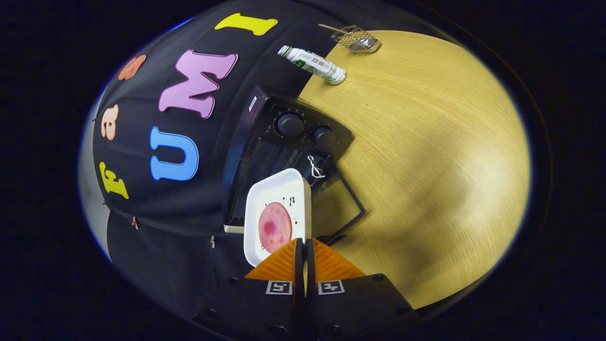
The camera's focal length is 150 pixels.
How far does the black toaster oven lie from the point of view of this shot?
It's about 0.235 m away.
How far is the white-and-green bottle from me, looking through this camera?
It's about 0.278 m away.
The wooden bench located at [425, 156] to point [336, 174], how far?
0.172 m
